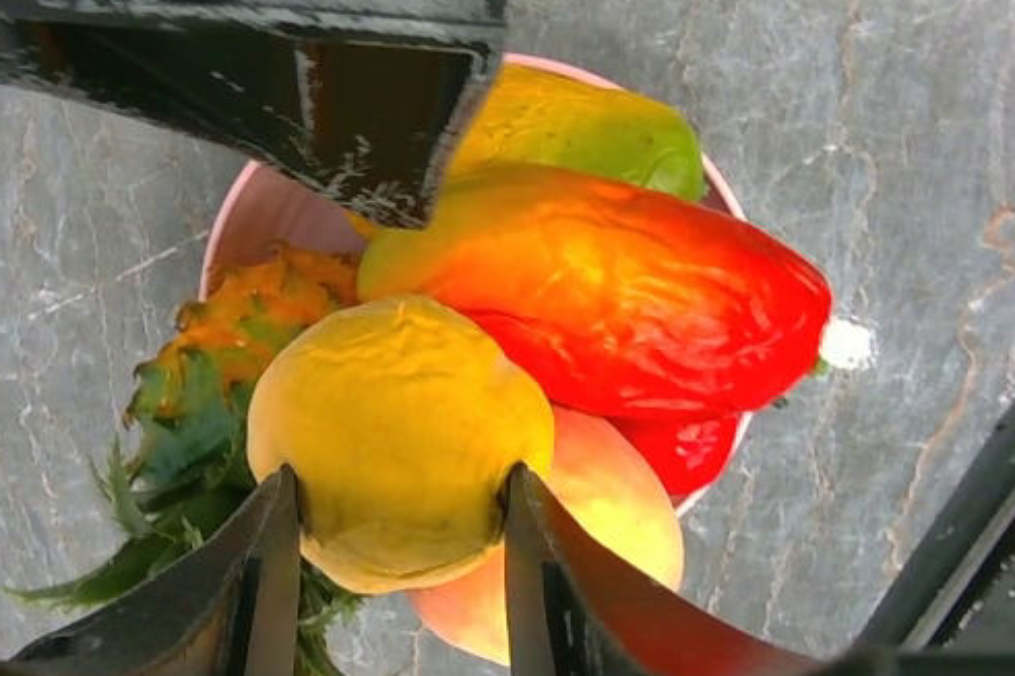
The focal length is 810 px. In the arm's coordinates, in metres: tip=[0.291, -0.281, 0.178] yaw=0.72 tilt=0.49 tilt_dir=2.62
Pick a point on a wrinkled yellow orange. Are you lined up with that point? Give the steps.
Wrinkled yellow orange: at (397, 412)
Where the gripper would land: (407, 487)
Gap right in the picture ≈ -0.001 m
Gap up in the picture ≈ 0.016 m
Picture right, in the arm's axes = (cos(yaw), sin(yaw)) = (cos(0.72), sin(0.72)) = (0.752, 0.659)
Picture up, in the arm's axes = (-sin(yaw), cos(yaw)) = (-0.659, 0.752)
Move = gap right * picture right + gap up * picture up = -0.001 * (0.752, 0.659) + 0.016 * (-0.659, 0.752) = (-0.011, 0.011) m
Goal = tip + move = (0.291, -0.281) + (-0.011, 0.011) = (0.280, -0.270) m
Distance to move = sqrt((-0.011)^2 + 0.011^2) = 0.016 m
Lined up (within 0.02 m)? 0.016 < 0.02, so yes
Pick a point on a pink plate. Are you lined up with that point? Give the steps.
Pink plate: at (269, 207)
Where the gripper would land: (407, 487)
Gap right in the picture ≈ -0.076 m
Gap up in the picture ≈ 0.021 m
Picture right, in the arm's axes = (cos(yaw), sin(yaw)) = (cos(0.72), sin(0.72)) = (0.752, 0.659)
Picture up, in the arm's axes = (-sin(yaw), cos(yaw)) = (-0.659, 0.752)
Move = gap right * picture right + gap up * picture up = -0.076 * (0.752, 0.659) + 0.021 * (-0.659, 0.752) = (-0.071, -0.034) m
Goal = tip + move = (0.291, -0.281) + (-0.071, -0.034) = (0.220, -0.315) m
Distance to move = sqrt((-0.071)^2 + (-0.034)^2) = 0.079 m
Lined up (within 0.02 m)? 0.079 >= 0.02, so no
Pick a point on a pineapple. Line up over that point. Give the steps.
Pineapple: at (187, 476)
Where the gripper would land: (407, 487)
Gap right in the picture ≈ -0.069 m
Gap up in the picture ≈ -0.030 m
Picture right, in the arm's axes = (cos(yaw), sin(yaw)) = (cos(0.72), sin(0.72)) = (0.752, 0.659)
Picture up, in the arm's axes = (-sin(yaw), cos(yaw)) = (-0.659, 0.752)
Move = gap right * picture right + gap up * picture up = -0.069 * (0.752, 0.659) + (-0.030) * (-0.659, 0.752) = (-0.032, -0.068) m
Goal = tip + move = (0.291, -0.281) + (-0.032, -0.068) = (0.259, -0.349) m
Distance to move = sqrt((-0.032)^2 + (-0.068)^2) = 0.075 m
Lined up before moving (within 0.02 m)? 0.075 >= 0.02, so no
